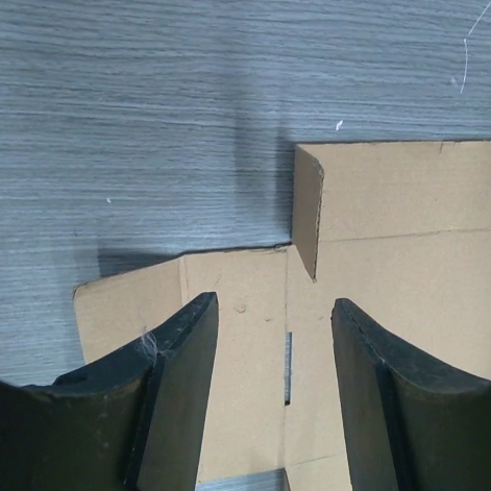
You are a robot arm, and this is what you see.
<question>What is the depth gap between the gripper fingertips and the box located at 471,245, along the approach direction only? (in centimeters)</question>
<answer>Something like 10.2 cm.</answer>
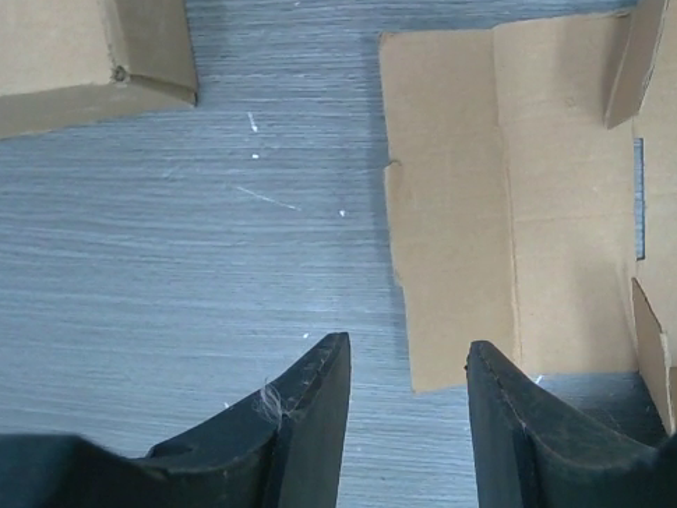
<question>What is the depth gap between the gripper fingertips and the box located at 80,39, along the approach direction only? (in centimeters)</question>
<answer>Something like 14.1 cm.</answer>
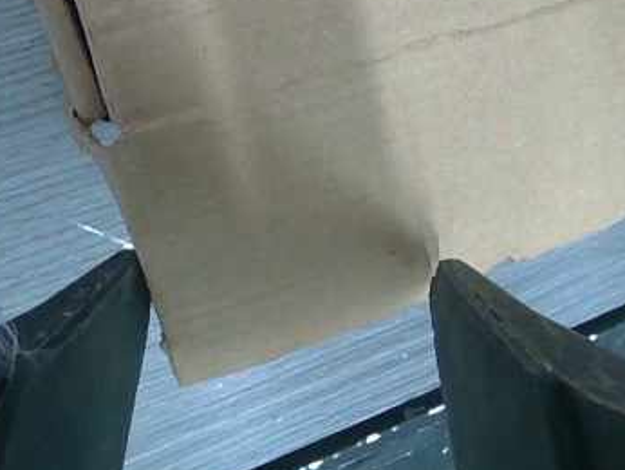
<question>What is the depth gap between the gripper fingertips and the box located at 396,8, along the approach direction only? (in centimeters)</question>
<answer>Something like 2.8 cm.</answer>
